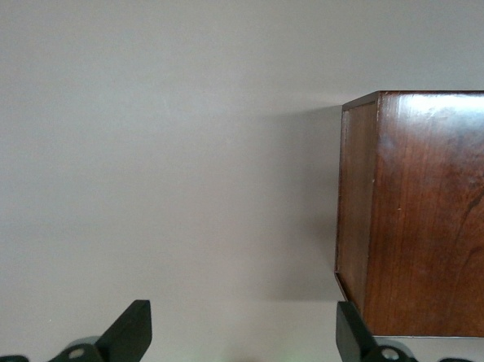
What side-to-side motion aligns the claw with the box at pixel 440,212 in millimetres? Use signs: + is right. 244
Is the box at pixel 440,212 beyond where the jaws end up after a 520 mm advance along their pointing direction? no
